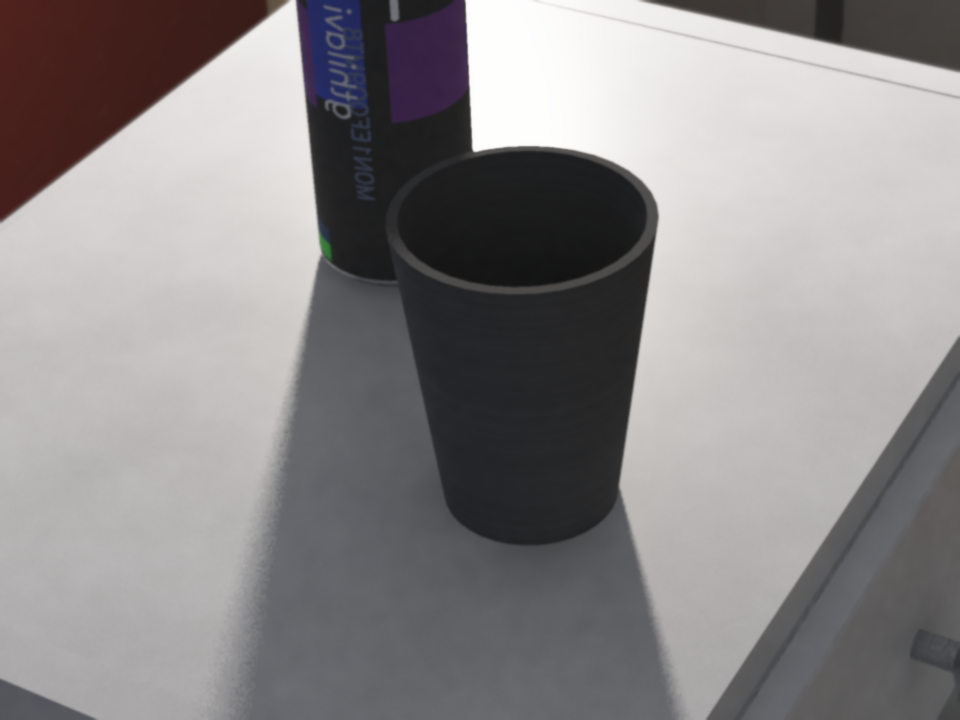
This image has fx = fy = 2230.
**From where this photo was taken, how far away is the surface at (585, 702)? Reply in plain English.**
The depth is 577 millimetres.

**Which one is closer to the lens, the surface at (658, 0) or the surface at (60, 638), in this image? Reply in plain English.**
The surface at (60, 638) is nearer.

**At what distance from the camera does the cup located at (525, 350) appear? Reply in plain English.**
Somewhere near 575 millimetres.

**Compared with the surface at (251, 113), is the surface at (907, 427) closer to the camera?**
yes

